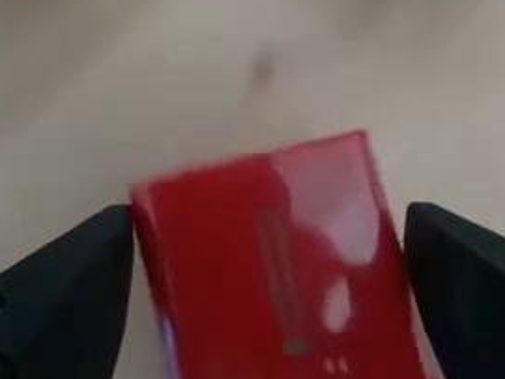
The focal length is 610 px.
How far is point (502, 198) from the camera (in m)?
0.134
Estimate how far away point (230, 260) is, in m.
0.096
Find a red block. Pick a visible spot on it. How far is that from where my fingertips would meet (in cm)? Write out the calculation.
Where the fingertips would meet: at (279, 230), depth ≈ 10.9 cm
Red block: at (270, 249), depth ≈ 9.6 cm
Forward = object depth - fingertip depth = 9.6 - 10.9 = -1.3 cm
Right of the fingertips ≈ -0.3 cm
Down from the fingertips ≈ 0.1 cm
Total distance = √(forward² + right² + down²) = √((-1.3)² + (-0.3)² + 0.1²) = 1.3 cm
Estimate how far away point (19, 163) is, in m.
0.132
